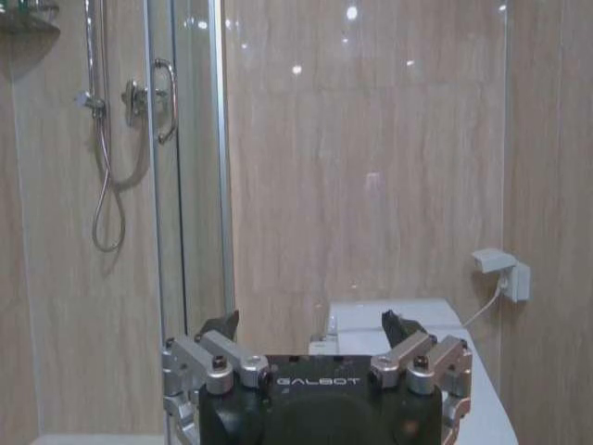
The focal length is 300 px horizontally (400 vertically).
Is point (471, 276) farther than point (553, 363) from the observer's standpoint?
Yes

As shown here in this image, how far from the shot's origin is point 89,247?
1193mm

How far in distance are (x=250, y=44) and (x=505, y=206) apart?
3.484 ft

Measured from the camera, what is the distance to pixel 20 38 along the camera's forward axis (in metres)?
1.159

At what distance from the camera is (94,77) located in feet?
3.693

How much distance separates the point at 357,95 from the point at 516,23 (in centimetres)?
56.3

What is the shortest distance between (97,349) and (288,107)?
1053 millimetres

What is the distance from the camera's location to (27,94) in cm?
116.9

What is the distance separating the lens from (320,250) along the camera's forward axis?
3.830 ft

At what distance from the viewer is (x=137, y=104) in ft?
3.588

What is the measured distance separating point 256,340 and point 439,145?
899 mm

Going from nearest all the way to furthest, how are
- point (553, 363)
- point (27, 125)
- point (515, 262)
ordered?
point (553, 363) → point (515, 262) → point (27, 125)

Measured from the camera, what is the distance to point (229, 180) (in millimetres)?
1172

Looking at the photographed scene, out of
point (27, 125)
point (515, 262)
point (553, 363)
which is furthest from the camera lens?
point (27, 125)

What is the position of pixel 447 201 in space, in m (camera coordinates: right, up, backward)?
(0.561, 0.071, -1.139)

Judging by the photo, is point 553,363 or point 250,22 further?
point 250,22

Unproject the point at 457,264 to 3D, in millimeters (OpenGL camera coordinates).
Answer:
(603, -109, -1151)

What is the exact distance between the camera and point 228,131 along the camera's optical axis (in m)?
1.158

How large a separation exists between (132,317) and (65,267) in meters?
0.307

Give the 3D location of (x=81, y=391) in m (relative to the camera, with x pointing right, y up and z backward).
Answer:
(-0.890, -0.503, -1.219)

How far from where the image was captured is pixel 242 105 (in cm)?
114.9

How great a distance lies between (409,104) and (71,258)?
138.9 centimetres

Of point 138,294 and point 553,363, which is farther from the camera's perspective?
point 138,294
